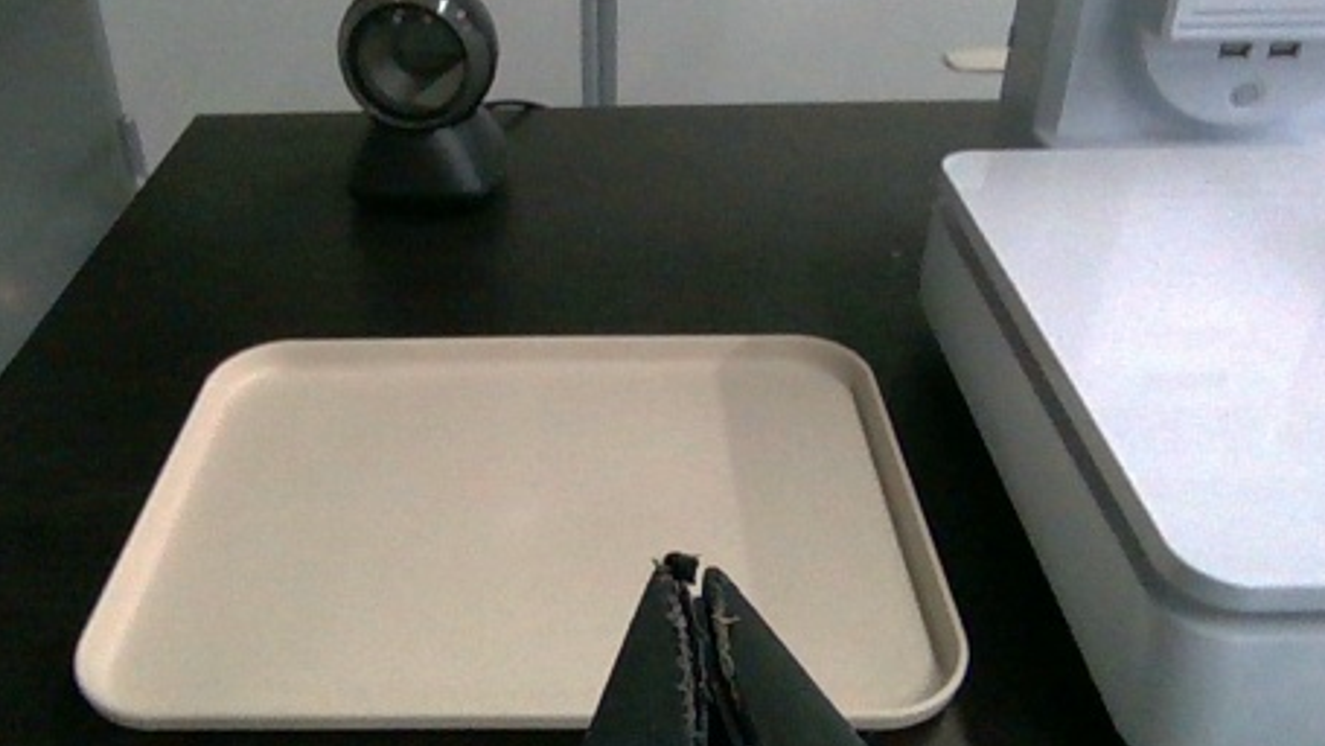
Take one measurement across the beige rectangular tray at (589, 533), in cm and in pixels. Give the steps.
Actual size ≈ 30.2 cm
Edges: (135, 533), (924, 533)
Size in pixels = 924 - 135 = 789 px
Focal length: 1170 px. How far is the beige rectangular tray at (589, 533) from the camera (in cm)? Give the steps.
Distance from the camera = focal length · actual size / size in pixels = 1170 · 30.2 / 789 = 44.8 cm
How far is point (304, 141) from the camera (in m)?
0.787
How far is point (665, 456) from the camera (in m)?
0.494
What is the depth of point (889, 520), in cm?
45.6
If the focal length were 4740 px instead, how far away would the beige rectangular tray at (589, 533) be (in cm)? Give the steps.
Distance from the camera = focal length · actual size / size in pixels = 4740 · 30.2 / 789 = 181.4 cm
